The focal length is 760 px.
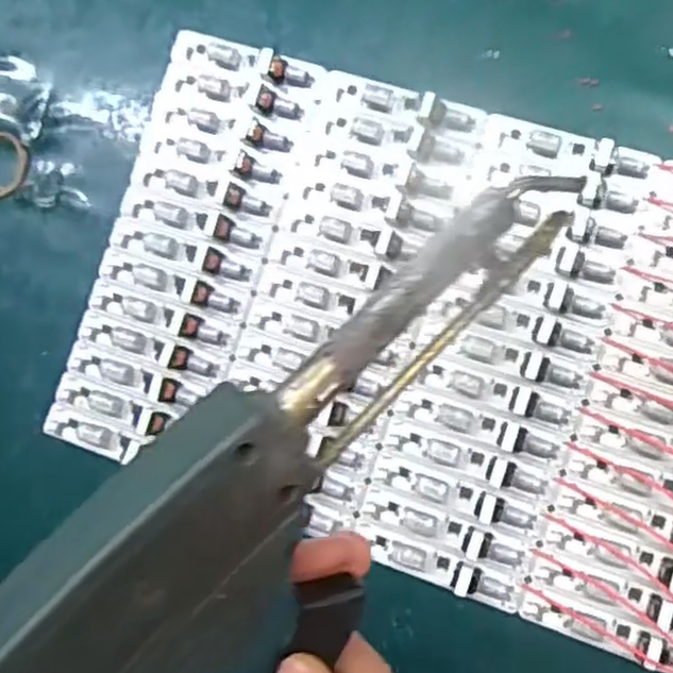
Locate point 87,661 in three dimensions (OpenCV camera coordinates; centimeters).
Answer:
(-5.1, 6.8, 16.7)

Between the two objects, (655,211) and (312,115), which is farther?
(312,115)

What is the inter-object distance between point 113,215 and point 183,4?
10.2 cm

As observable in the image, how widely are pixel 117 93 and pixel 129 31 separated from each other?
0.030 metres

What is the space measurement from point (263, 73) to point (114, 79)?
75 millimetres

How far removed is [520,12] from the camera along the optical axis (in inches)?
12.51

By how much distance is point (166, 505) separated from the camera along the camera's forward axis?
16.9 cm

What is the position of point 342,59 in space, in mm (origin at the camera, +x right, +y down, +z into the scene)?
(4, -123, 341)

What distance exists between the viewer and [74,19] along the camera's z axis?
0.385m

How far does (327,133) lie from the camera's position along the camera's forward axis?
13.30 inches

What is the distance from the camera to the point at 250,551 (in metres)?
0.181

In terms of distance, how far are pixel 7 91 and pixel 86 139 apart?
46 millimetres

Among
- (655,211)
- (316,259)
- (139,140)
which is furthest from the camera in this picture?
(139,140)

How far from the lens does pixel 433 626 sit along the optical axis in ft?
1.019

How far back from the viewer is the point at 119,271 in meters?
0.365

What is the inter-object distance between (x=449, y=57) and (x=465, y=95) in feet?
0.060

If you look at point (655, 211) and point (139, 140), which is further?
point (139, 140)

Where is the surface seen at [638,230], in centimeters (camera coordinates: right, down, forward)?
(12.4, -4.3, 29.8)

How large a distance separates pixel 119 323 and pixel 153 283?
0.96 inches

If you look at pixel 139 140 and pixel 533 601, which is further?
pixel 139 140

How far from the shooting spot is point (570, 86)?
12.25 inches

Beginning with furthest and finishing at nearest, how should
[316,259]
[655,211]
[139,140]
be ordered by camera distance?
[139,140], [316,259], [655,211]

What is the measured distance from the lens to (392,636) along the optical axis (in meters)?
0.316
